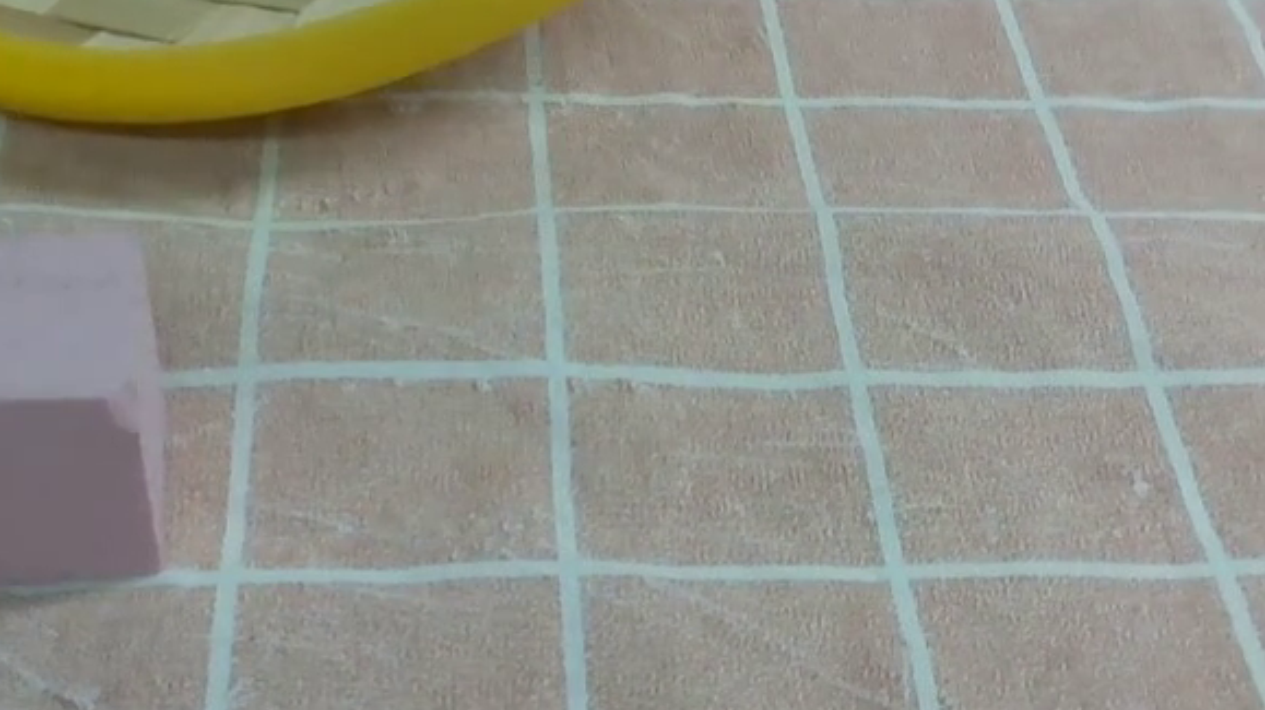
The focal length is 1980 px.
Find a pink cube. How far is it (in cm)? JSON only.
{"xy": [18, 429], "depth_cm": 25.6}
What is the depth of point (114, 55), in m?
0.34
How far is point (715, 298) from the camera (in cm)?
32.9
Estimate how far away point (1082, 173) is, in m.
0.36
